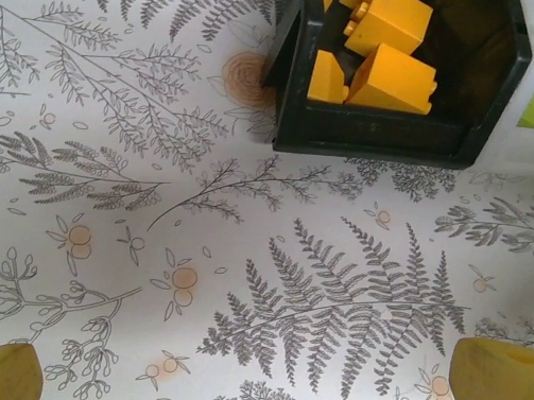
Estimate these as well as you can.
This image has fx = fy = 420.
[request] How far forward until the jaws are level with the black bin seen at 478,48?
Options: 13 inches | 4 inches | 25 inches | 7 inches
[reply] 7 inches
[request] Quick one: lateral offset from the jaws to the black bin seen at 478,48?
Options: right 5 inches | left 5 inches
[reply] right 5 inches
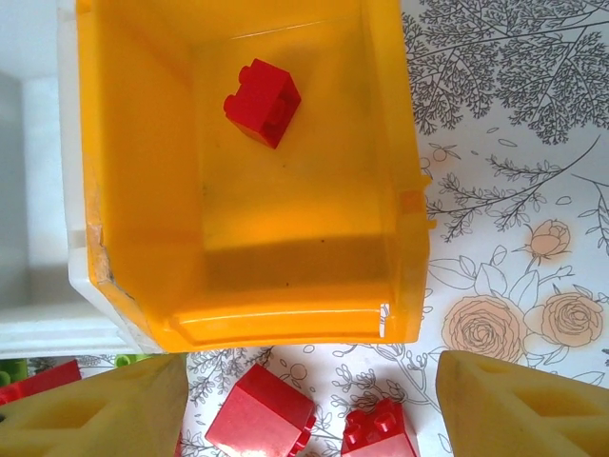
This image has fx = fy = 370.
[request] How far forward until the jaws are level with the orange bin seen at 226,240?
Options: 2 inches | 5 inches | 8 inches
[reply] 5 inches
[request] Quick one: lateral offset from the jaws to the orange bin seen at 226,240?
Options: right 2 inches | left 2 inches
[reply] left 2 inches
